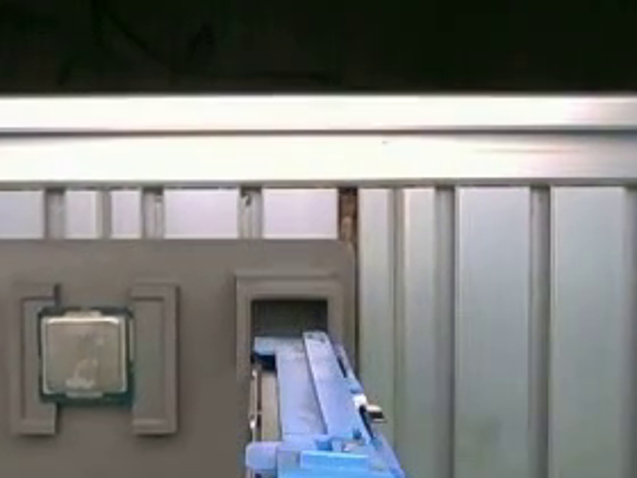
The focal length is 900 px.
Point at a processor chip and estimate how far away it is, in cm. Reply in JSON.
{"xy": [83, 342], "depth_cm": 34.8}
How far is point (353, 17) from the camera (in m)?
1.21
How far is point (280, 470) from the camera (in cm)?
14.3
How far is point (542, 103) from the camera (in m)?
0.37
